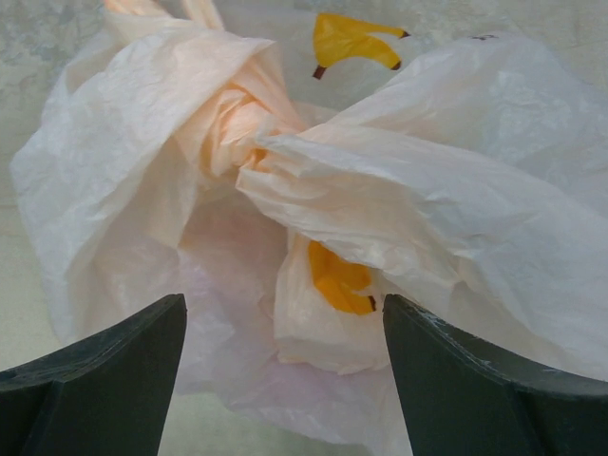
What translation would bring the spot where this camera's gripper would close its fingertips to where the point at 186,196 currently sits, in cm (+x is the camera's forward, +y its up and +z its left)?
(1.4, 4.1, 3.9)

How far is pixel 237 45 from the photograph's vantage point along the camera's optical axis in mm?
147

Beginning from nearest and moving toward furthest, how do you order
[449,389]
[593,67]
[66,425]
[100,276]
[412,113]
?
[66,425]
[449,389]
[412,113]
[100,276]
[593,67]

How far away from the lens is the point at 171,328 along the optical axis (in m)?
0.127

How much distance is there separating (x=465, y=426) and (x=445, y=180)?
0.071 meters

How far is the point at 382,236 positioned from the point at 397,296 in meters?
0.022

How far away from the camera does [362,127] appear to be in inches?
5.60

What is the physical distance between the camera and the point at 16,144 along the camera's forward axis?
0.343 metres

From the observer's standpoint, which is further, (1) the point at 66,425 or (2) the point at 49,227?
(2) the point at 49,227

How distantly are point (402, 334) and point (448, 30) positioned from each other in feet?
0.832

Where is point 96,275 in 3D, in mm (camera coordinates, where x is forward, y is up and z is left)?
(173, -20, 89)

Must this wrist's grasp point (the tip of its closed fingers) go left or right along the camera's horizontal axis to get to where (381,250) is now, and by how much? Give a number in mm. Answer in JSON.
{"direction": "right", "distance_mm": 32}

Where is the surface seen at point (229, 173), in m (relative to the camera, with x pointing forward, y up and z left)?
(0.154, 0.020, 0.028)

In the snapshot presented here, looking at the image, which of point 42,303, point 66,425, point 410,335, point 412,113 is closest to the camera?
point 66,425

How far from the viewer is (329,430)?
20.6 centimetres

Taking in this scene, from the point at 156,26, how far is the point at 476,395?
15.7 cm

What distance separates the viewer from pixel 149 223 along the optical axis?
6.74 inches

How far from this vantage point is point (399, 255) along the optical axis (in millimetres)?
134

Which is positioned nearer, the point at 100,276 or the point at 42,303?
the point at 100,276

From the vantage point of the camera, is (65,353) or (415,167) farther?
(415,167)

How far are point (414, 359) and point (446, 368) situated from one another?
22 millimetres

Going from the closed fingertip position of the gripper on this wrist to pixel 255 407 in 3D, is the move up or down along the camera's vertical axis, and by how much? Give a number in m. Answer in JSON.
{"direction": "down", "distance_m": 0.060}

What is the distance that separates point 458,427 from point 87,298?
151 mm

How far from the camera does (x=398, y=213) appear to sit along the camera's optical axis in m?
0.130

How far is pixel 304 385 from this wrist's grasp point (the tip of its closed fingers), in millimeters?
77

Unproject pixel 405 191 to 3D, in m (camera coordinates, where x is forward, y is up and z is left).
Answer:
(0.124, 0.011, -0.030)

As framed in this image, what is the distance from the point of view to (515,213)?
0.425ft
